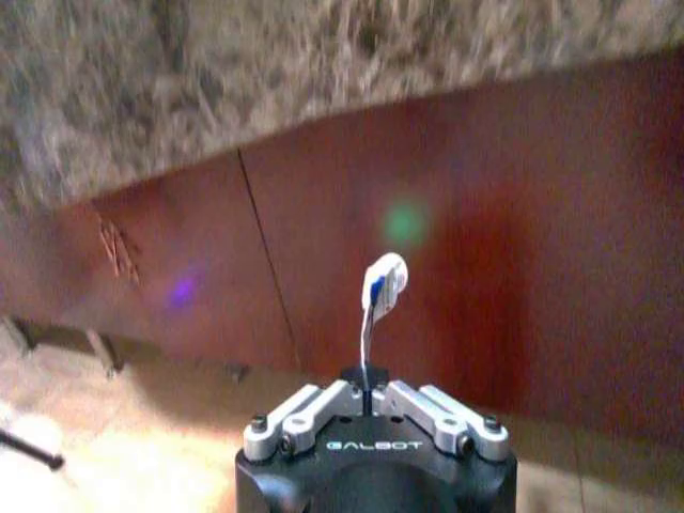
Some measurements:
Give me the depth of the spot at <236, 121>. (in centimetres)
approximately 44.6 cm
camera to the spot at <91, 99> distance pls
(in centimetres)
approximately 42.2 cm
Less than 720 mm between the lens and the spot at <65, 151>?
yes
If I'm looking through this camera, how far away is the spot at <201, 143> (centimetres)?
approximately 45.1 cm
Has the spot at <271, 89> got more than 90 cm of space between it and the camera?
no
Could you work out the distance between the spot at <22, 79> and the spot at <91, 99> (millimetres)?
approximately 77 mm
